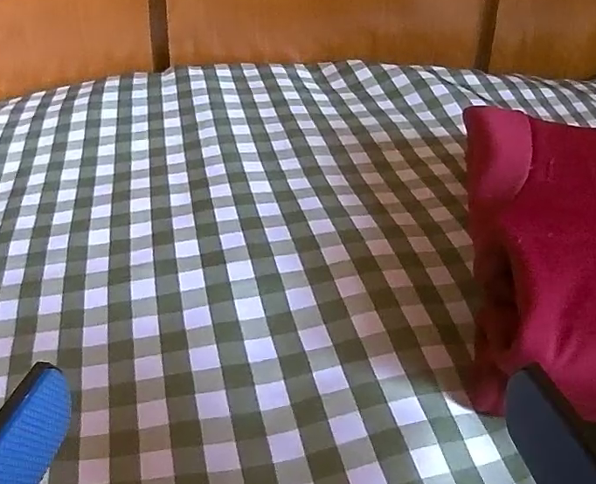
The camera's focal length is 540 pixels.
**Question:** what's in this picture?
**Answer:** a folded red fabric item sits on a green-and-white checked cloth in front of brown panels, with the gripper's blue and dark fingertips poking in at the bottom corners.

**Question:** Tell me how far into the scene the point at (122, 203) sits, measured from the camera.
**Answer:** 38.3 centimeters

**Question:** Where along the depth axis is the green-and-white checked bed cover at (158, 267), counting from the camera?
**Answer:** 32.7 centimeters

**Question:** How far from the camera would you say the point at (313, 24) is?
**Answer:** 57.5 centimeters

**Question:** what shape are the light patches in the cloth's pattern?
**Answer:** they're roughly square.

